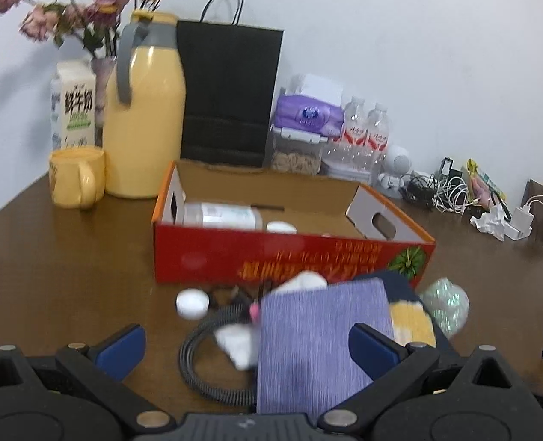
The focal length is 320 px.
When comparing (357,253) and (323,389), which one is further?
(357,253)

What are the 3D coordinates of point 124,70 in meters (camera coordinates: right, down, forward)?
(-0.201, -0.216, 0.382)

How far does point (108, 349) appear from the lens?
97mm

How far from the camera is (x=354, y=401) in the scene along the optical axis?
0.212 feet

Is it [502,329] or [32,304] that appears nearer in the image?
[32,304]

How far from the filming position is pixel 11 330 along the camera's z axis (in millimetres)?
200

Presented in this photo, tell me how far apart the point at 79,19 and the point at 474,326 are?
81.9 cm

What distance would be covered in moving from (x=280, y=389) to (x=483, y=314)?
1.123 feet

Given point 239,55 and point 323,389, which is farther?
point 239,55

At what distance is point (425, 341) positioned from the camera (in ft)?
0.641

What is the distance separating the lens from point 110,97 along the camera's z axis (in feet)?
1.415

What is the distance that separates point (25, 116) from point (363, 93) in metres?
0.858

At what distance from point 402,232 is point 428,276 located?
0.083 meters

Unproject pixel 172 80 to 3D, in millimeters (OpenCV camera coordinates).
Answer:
(-153, -227, 460)

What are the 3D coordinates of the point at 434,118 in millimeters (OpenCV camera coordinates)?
(471, -299, 803)

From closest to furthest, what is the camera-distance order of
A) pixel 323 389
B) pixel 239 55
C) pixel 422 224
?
pixel 323 389
pixel 239 55
pixel 422 224

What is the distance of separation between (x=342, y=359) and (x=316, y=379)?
22mm

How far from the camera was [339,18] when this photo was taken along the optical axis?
0.653 metres

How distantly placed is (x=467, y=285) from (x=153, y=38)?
2.037 feet

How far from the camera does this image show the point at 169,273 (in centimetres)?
30.2

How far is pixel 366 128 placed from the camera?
0.748m

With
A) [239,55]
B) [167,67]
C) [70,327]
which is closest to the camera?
[70,327]

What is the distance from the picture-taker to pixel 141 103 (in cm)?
43.6
